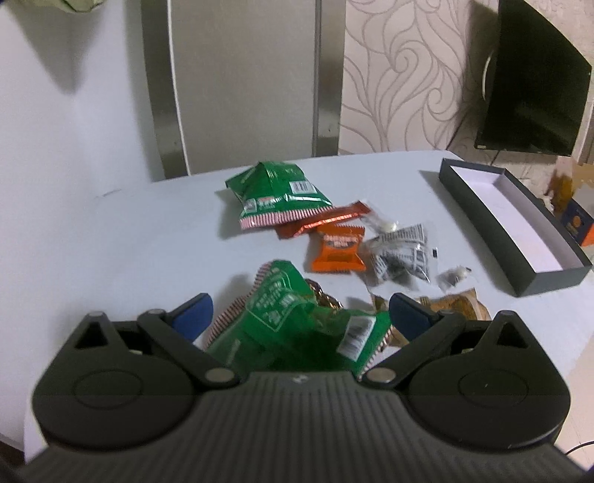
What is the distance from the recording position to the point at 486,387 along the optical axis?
0.149 ft

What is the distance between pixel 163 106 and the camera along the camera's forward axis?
433mm

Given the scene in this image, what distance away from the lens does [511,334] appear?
6.8 cm

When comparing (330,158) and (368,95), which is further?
(368,95)

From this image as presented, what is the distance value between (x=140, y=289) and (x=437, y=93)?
786 millimetres

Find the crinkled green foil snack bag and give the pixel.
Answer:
[293,323]

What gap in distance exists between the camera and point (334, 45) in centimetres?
44.1

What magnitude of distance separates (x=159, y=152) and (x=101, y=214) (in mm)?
221

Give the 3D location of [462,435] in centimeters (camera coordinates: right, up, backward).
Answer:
(3.0, -3.8, -3.3)

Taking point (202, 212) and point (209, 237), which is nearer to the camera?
point (209, 237)

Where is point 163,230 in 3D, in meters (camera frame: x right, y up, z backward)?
(-0.183, 0.000, -0.338)

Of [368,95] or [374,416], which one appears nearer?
[374,416]

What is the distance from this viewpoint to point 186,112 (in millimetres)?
464

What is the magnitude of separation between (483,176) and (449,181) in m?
0.117

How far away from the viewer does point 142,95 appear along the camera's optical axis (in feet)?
1.462

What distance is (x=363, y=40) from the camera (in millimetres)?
498

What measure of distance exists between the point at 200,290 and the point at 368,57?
585 mm

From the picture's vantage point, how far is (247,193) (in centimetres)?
32.1
